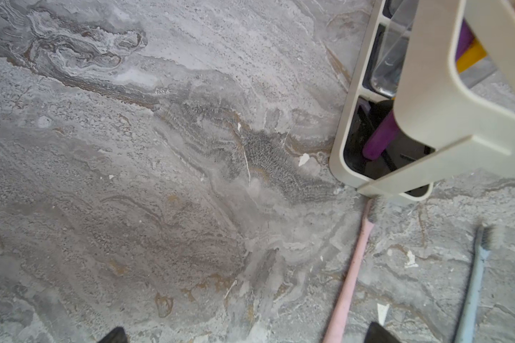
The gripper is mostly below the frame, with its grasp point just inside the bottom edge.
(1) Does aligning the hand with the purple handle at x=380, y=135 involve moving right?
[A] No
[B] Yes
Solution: [B]
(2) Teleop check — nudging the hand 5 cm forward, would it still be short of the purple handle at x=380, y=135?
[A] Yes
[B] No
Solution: [A]
